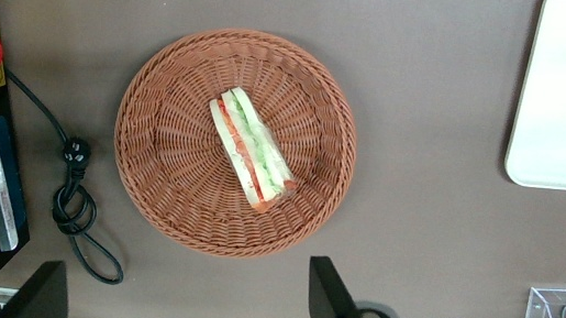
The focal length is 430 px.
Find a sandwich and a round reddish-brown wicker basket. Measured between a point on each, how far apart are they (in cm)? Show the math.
Sandwich: pixel (252, 151), depth ≈ 47.5 cm
Round reddish-brown wicker basket: pixel (158, 186), depth ≈ 56.3 cm
Difference across the image ≈ 13.5 cm
Depth difference = 56.3 − 47.5 = 8.8 cm
Distance = √(difference across the image² + depth difference²) = √(13.5² + 8.8²) = 16.1 cm
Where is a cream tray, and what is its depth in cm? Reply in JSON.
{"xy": [558, 91], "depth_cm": 53.6}
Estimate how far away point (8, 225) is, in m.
0.525
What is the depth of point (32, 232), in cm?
62.3
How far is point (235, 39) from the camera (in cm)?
48.6
